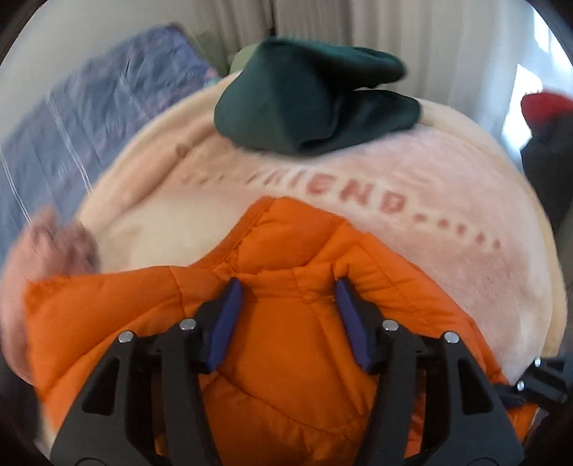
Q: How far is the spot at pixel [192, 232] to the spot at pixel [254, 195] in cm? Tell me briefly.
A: About 6.8 centimetres, straight-line.
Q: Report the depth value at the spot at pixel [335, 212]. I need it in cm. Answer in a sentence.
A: I'd estimate 17.2 centimetres.
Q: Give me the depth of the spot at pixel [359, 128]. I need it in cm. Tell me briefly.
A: Roughly 21.6 centimetres from the viewpoint.
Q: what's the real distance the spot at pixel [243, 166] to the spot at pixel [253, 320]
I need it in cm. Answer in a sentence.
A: I get 22.2 centimetres.
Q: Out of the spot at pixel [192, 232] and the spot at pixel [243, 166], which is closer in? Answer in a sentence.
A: The spot at pixel [192, 232] is nearer.
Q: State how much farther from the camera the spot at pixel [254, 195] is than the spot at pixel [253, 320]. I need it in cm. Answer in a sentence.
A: My estimate is 10.0 centimetres.
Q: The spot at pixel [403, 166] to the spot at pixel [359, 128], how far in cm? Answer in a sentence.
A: I'd say 6.6 centimetres.
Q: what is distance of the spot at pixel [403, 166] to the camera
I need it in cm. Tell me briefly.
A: Somewhere near 19.1 centimetres.
